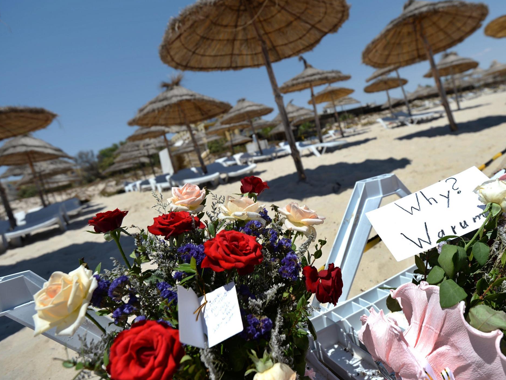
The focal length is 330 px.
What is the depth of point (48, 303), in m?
0.759
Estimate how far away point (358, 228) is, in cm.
118.4
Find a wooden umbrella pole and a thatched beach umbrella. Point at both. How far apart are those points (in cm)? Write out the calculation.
Wooden umbrella pole: pixel (276, 94), depth: about 379.8 cm
Thatched beach umbrella: pixel (253, 29), depth: about 388.6 cm
Gap in the image plane: about 82.6 cm
Depth gap = 388.6 - 379.8 = 8.8 cm
Total distance = sqrt(gap in the image plane^2 + depth gap^2) = sqrt(82.6^2 + 8.8^2) = 83.1 cm
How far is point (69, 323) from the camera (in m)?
0.764
